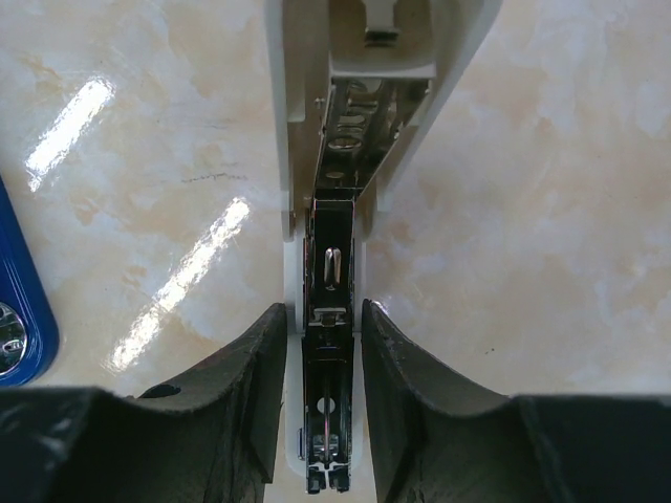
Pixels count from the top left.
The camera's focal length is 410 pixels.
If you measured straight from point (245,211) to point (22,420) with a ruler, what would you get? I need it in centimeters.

approximately 12.5 centimetres

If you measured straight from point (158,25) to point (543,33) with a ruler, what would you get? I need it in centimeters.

approximately 14.4 centimetres

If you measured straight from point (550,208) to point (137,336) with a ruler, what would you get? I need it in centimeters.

approximately 16.9 centimetres

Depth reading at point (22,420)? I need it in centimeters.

approximately 3.2 centimetres

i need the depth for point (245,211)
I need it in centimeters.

approximately 15.3 centimetres

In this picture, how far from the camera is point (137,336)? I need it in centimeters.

approximately 15.4 centimetres

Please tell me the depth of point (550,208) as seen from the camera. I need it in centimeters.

approximately 16.5 centimetres

